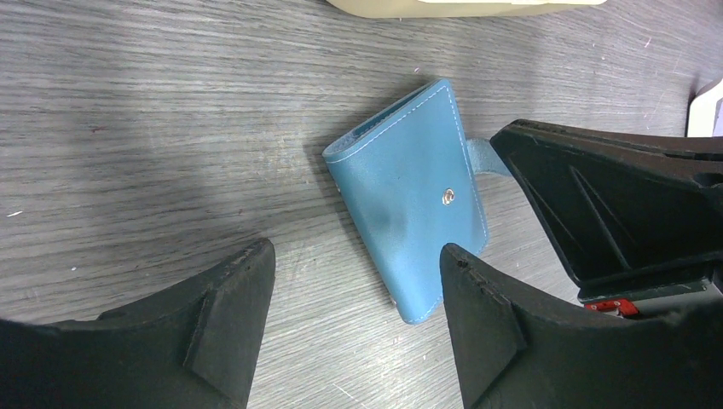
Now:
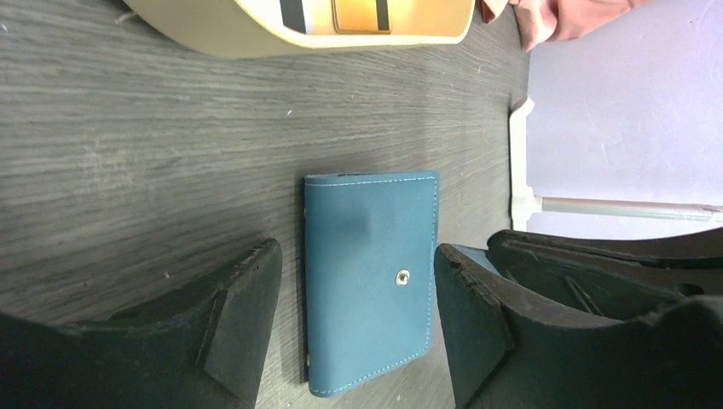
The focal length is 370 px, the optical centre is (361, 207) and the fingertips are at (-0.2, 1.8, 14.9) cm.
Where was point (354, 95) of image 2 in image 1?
[481, 59]
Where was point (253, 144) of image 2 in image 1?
[383, 92]
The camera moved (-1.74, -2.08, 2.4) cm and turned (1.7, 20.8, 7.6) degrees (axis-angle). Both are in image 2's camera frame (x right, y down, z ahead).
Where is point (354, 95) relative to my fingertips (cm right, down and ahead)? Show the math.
Same point in image 1: (481, 59)
Lens distortion: small
Without the rotation = (481, 59) rotated by (-1.7, -20.8, -7.6) degrees = (324, 72)
Disparity in x = 324 − 354 = -30 px
Pixels from centre = 324 − 361 = -37 px
Depth = (focal length × move right − pixels from centre × move ahead) ÷ disparity = (370 × (-1.74) − (-37) × 2.4) ÷ (-30) = (-643.8 − (-88.8)) ÷ (-30) = -555 ÷ (-30) = 18.5 cm
Right of the camera = (x − centre x) × depth ÷ focal length = (354 − 361) × 18.5 ÷ 370 = -0.3 cm
Down from the camera = (y − centre y) × depth ÷ focal length = (95 − 207) × 18.5 ÷ 370 = -5.6 cm
Offset = (right, down, depth) − fingertips = (-0.3, -5.6, 18.5) − (-0.2, 1.8, 14.9) = (-0.1, -7.4, 3.6) cm
Between the fingers? no
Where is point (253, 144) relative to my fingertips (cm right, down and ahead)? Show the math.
Same point in image 1: (383, 92)
Lens distortion: small
Without the rotation = (383, 92) rotated by (-1.7, -20.8, -7.6) degrees = (230, 105)
Disparity in y = 105 − 144 = -39 px
Pixels from centre = 105 − 207 = -102 px
Depth = (focal length × move down − pixels from centre × move ahead) ÷ disparity = (370 × (-2.08) − (-102) × 2.4) ÷ (-39) = (-769.6 − (-244.8)) ÷ (-39) = -524.8 ÷ (-39) = 13.5 cm
Right of the camera = (x − centre x) × depth ÷ focal length = (253 − 361) × 13.5 ÷ 370 = -3.9 cm
Down from the camera = (y − centre y) × depth ÷ focal length = (144 − 207) × 13.5 ÷ 370 = -2.3 cm
Offset = (right, down, depth) − fingertips = (-3.9, -2.3, 13.5) − (-0.2, 1.8, 14.9) = (-3.7, -4.1, -1.4) cm
Between the fingers? no
